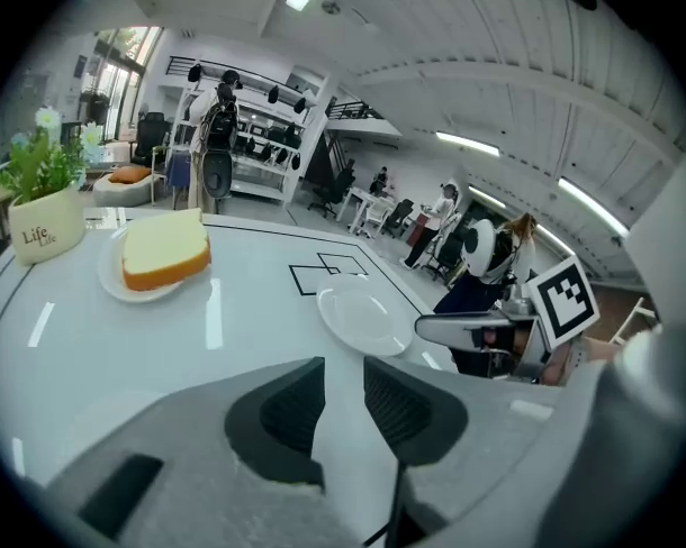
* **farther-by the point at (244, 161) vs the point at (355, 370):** 185.8 centimetres
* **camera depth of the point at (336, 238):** 44.3 centimetres
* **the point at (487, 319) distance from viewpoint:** 13.9 centimetres
